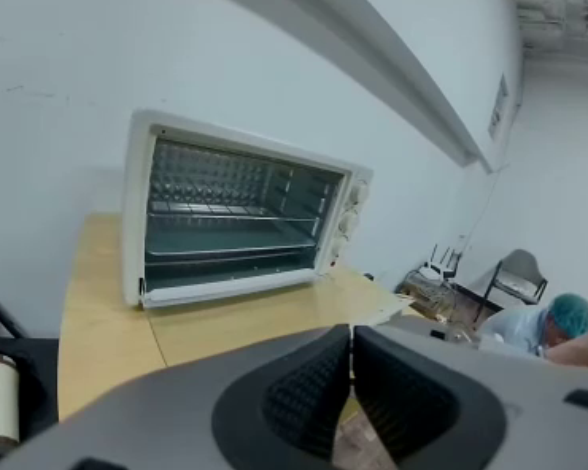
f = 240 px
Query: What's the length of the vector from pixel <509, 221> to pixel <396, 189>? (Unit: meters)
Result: 1.94
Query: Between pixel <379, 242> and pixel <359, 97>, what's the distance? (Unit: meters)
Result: 0.86
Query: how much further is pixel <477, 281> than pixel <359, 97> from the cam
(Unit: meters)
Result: 1.41
